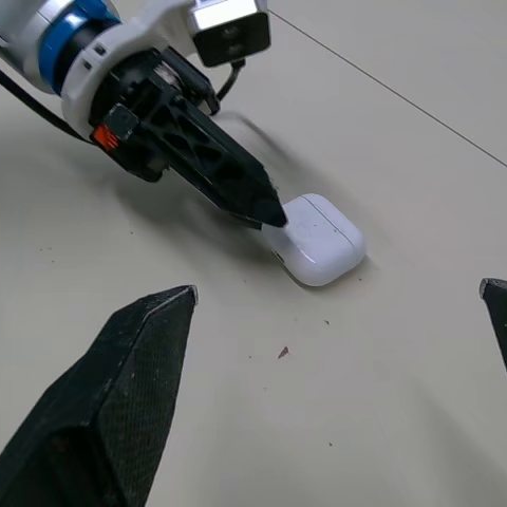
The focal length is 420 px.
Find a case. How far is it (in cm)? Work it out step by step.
Pixel: (318, 241)
Edges: (286, 269), (341, 213)
Size in pixels = √((341 - 286)² + (269 - 213)²) = 78 px
True size ≈ 4.5 cm
Distance from the camera = focal length × true size / size in pixels = 420 × 4.5 / 78 = 24.2 cm
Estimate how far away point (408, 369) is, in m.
0.192
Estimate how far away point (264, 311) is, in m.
0.213
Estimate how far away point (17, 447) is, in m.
0.055
